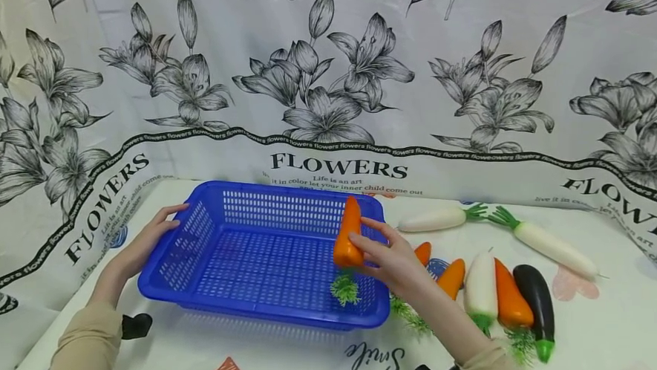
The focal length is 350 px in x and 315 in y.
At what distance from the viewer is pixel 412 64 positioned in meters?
0.597

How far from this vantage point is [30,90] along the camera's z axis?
45.3cm

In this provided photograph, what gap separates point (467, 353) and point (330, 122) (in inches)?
18.32

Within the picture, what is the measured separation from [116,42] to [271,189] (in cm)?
40.3

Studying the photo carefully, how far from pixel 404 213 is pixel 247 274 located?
0.349 m

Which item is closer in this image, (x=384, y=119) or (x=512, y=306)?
(x=512, y=306)

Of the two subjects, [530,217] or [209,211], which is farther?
[530,217]

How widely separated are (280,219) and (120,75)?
42.9 cm

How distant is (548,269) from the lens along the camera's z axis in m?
0.677

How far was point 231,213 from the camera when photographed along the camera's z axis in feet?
2.222

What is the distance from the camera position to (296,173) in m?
0.798

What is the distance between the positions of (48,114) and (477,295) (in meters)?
0.744

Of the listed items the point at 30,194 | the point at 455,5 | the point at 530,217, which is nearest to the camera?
the point at 30,194

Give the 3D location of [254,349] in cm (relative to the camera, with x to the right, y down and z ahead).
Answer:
(-10.8, 26.3, 51.3)

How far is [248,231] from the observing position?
683 millimetres

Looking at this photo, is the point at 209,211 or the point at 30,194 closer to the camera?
the point at 30,194

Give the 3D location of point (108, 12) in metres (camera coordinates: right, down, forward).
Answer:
(-0.371, -0.323, 0.534)

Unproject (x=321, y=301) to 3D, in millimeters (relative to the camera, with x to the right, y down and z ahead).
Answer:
(-14, 207, 579)

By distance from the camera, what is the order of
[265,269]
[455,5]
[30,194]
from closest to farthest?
[30,194]
[455,5]
[265,269]

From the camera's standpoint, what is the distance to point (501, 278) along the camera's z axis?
0.623m

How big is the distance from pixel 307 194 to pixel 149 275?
301 mm

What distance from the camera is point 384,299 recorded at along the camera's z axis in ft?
1.567

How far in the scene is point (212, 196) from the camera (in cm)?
65.3
